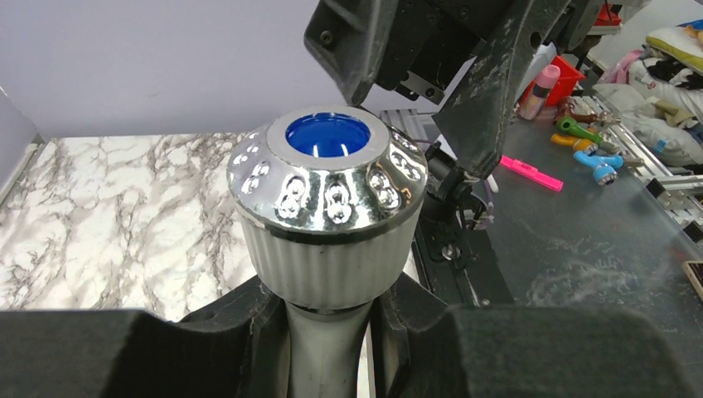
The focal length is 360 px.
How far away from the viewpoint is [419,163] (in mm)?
68

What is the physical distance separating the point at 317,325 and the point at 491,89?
14.1cm

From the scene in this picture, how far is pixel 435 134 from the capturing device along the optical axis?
81.4 centimetres

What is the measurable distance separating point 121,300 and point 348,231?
59.8cm

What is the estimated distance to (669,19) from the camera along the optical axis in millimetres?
1993

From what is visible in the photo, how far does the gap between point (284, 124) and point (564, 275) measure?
647 millimetres

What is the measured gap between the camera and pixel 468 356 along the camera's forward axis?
34 millimetres

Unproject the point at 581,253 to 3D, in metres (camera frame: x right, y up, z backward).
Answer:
(0.395, -0.088, -0.620)

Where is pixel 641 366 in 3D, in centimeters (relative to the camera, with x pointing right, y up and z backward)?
(2.6, -1.5, -3.3)

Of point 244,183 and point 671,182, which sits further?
point 671,182

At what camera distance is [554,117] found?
874 mm

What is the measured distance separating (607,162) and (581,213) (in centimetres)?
14.5

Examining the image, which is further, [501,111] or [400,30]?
[400,30]

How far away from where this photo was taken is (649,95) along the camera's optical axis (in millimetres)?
1887

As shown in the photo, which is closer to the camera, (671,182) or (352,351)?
(352,351)

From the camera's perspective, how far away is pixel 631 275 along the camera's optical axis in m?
0.595

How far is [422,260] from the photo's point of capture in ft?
1.942
